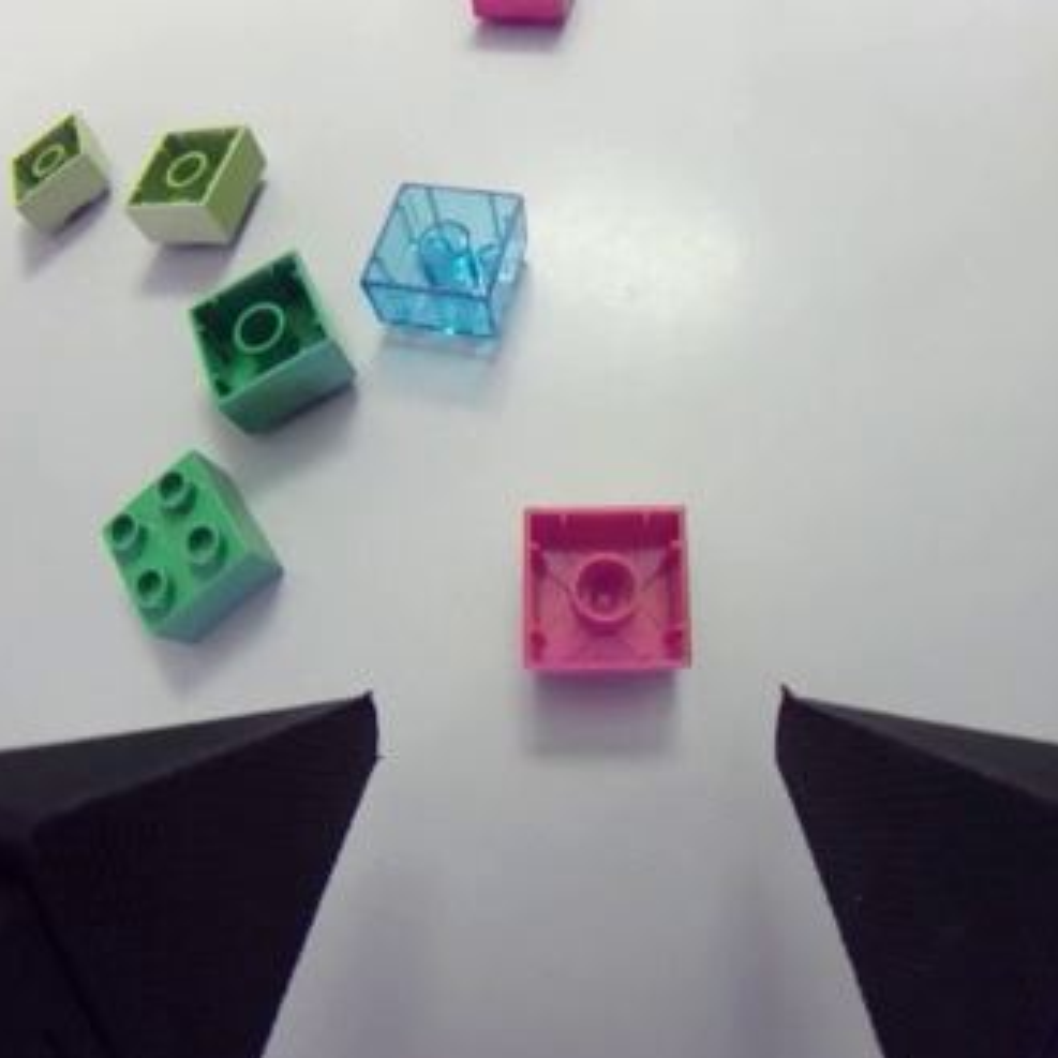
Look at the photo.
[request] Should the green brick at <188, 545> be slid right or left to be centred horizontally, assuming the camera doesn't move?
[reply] Right.
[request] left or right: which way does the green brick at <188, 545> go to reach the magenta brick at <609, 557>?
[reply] Right.
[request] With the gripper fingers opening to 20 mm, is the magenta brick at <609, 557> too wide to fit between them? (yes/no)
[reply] Yes.
